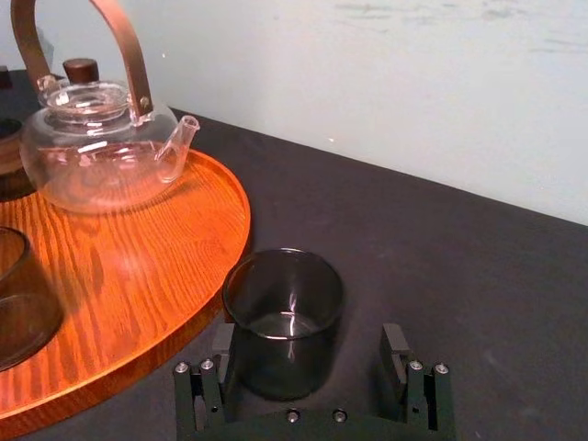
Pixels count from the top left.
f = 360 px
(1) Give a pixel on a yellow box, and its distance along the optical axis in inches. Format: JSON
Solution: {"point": null, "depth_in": null}
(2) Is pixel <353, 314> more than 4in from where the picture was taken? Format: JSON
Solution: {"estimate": true}
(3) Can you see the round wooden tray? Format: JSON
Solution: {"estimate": true}
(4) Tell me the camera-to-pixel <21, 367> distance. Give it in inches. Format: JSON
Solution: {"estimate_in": 8.3}
